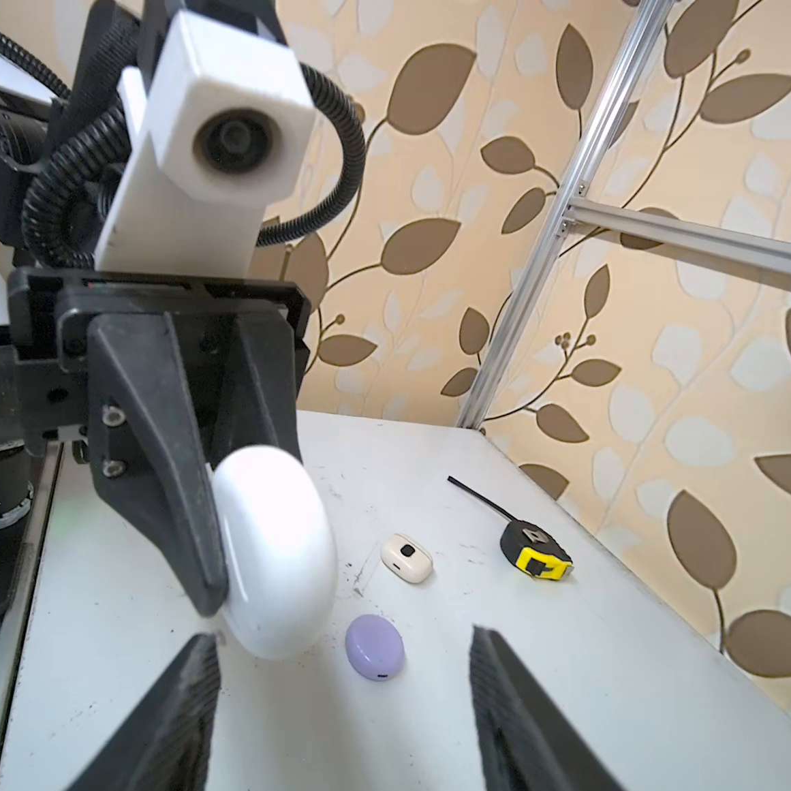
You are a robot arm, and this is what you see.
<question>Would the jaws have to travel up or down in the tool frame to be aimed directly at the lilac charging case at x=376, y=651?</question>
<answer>Down.</answer>
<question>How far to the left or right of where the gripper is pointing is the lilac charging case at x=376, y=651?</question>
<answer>1.1 in to the right.</answer>
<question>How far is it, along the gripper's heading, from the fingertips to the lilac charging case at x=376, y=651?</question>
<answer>7.4 in.</answer>
